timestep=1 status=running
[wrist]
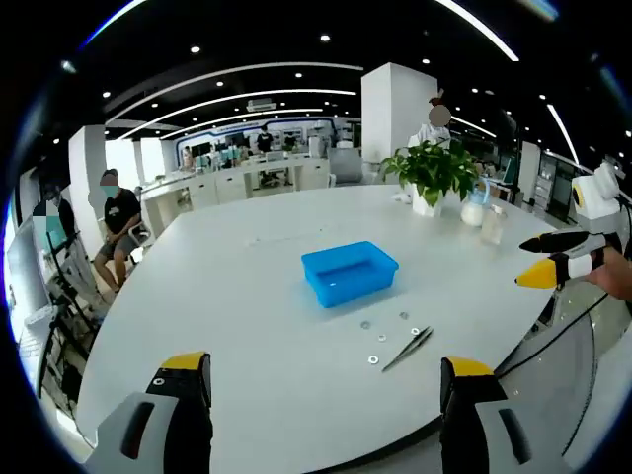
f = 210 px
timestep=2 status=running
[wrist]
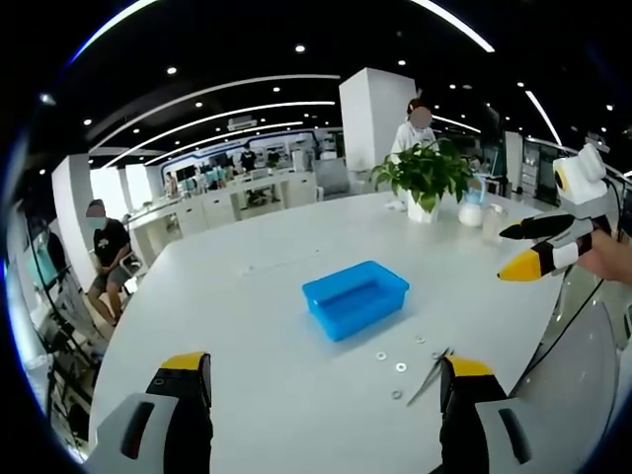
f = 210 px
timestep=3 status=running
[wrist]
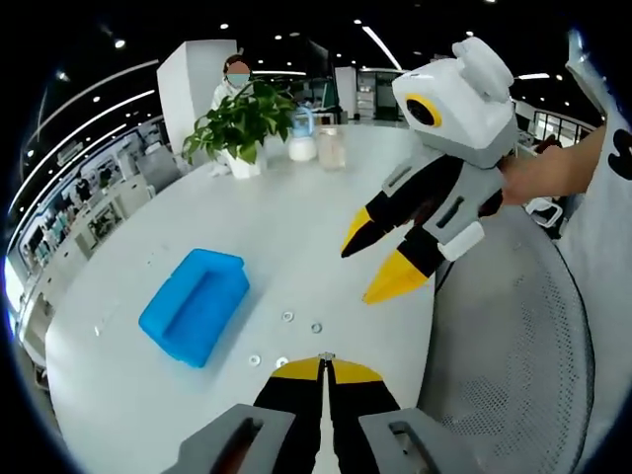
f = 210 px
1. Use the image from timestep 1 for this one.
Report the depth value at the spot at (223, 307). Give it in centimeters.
38.6 centimetres from the camera.
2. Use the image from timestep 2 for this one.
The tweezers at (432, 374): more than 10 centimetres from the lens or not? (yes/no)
Yes.
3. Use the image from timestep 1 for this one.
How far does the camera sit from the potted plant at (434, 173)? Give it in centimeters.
58.8 centimetres, roughly.
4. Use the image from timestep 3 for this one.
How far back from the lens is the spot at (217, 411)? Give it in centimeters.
17.3 centimetres.
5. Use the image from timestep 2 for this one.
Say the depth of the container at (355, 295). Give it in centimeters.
The camera is 43.2 centimetres from the container at (355, 295).
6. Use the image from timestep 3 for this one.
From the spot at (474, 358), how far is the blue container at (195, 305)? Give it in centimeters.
About 41.5 centimetres, straight-line.
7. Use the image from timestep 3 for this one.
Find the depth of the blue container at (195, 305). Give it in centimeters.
28.6 centimetres or so.
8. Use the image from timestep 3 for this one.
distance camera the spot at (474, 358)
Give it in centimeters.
Looks like 19.2 centimetres.
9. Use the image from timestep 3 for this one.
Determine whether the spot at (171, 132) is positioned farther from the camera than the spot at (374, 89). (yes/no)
No.
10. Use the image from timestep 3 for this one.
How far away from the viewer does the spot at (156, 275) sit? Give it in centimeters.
Close to 34.7 centimetres.
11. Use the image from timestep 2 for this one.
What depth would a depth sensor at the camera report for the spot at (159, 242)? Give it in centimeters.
Approximately 249.7 centimetres.
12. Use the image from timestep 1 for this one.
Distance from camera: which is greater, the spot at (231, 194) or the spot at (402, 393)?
The spot at (231, 194).
